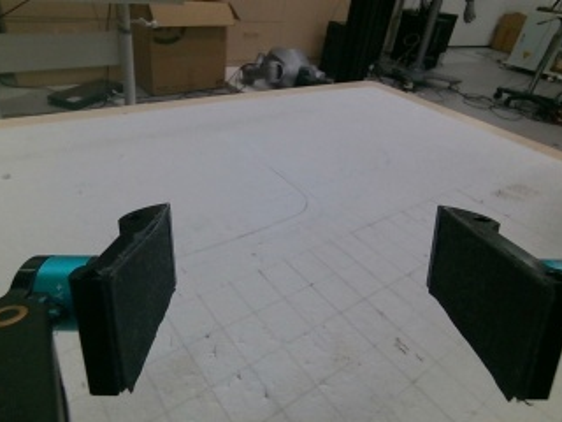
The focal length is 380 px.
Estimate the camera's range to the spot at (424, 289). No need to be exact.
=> about 23cm
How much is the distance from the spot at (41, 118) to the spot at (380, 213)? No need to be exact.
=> about 33cm
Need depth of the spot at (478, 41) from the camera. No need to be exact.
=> about 500cm
